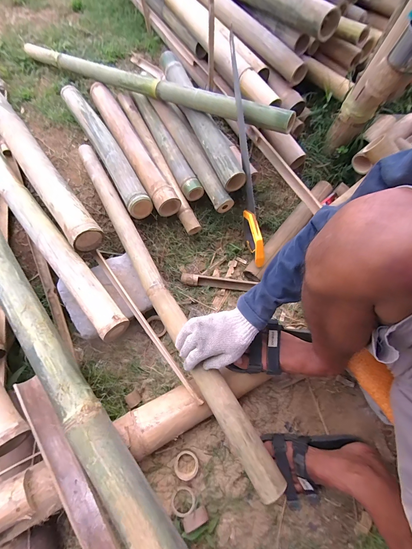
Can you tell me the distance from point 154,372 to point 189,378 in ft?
0.469

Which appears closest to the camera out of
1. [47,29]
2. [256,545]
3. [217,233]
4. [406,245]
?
[406,245]

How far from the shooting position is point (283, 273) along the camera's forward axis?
1.494 ft

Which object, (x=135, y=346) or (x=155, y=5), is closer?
(x=135, y=346)

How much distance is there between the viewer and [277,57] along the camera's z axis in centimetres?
79.2

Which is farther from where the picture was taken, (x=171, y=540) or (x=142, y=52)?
(x=142, y=52)

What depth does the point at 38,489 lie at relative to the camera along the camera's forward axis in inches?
16.82

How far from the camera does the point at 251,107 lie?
0.648 metres

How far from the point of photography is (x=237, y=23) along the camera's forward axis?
0.862 m

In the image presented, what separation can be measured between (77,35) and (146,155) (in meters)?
0.961

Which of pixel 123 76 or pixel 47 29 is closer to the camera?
pixel 123 76

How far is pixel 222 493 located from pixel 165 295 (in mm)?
454

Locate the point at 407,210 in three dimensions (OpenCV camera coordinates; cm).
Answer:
(16.2, -5.2, 19.8)

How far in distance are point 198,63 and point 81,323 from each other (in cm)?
100.4

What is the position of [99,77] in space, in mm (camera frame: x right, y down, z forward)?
(-387, -715, 894)

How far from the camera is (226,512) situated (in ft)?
1.742

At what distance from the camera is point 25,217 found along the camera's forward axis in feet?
2.068

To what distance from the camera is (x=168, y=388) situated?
2.045ft

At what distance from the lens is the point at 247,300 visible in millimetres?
485

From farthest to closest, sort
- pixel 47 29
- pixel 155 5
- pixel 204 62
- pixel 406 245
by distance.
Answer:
pixel 47 29, pixel 155 5, pixel 204 62, pixel 406 245

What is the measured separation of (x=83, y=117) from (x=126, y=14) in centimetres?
91.4

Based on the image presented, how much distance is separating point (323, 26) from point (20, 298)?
108.7 centimetres

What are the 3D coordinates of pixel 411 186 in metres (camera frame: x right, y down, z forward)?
(0.176, -0.076, 0.211)
